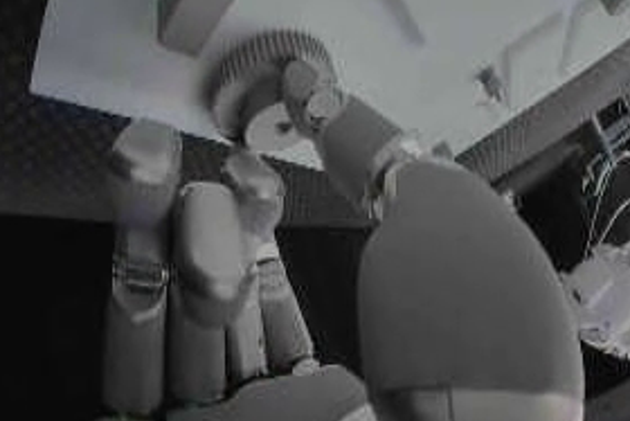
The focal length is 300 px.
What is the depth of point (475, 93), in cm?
23.0
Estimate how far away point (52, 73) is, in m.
0.09
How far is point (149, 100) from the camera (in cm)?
12.3
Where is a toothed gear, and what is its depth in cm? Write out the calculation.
Pixel: (259, 59)
Opposite edges: (211, 109), (319, 40)
Apparent size = √((319 - 211)² + (109 - 40)²) = 128 px
Real size ≈ 5.2 cm
Depth = focal length · real size / apparent size = 300 · 5.2 / 128 = 12.2 cm
